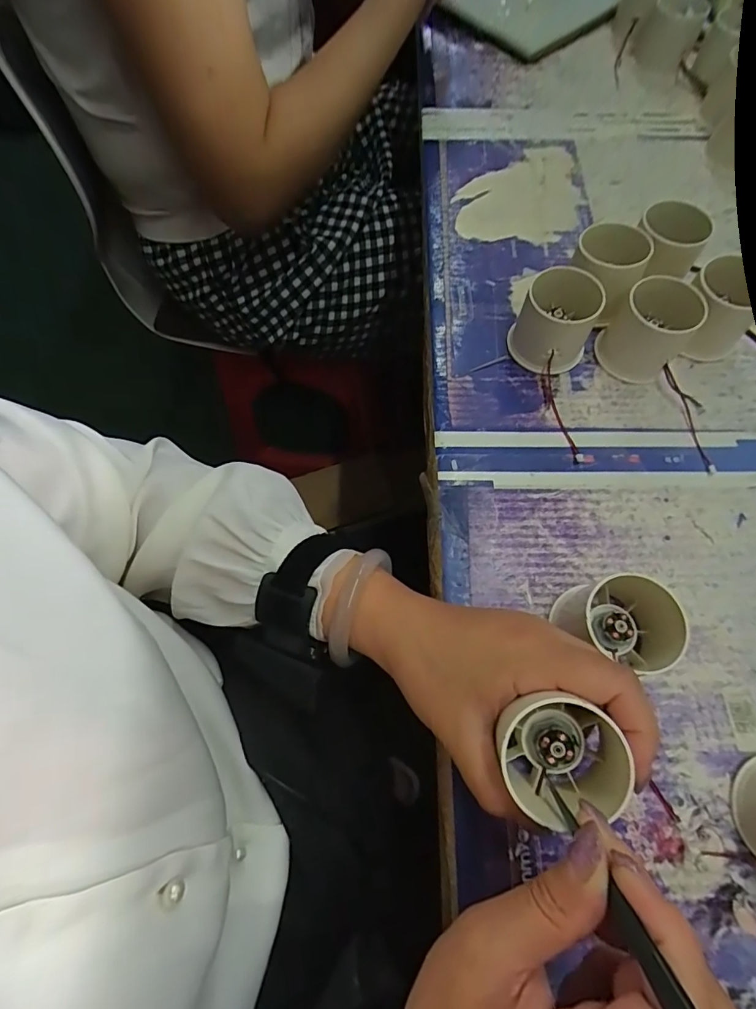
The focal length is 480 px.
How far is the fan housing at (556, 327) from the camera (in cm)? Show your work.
Endpoints: (580, 269), (532, 373)
True span: about 8.3 cm
Apparent span = sqrt((580 - 532)^2 + (373 - 269)^2) = 115 px
Distance = focal length * true span / apparent span = 480 * 8.3 / 115 = 34.6 cm
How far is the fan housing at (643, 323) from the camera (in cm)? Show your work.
Endpoints: (683, 280), (614, 377)
True span: about 8.5 cm
Apparent span = sqrt((683 - 614)^2 + (377 - 280)^2) = 119 px
Distance = focal length * true span / apparent span = 480 * 8.5 / 119 = 34.3 cm
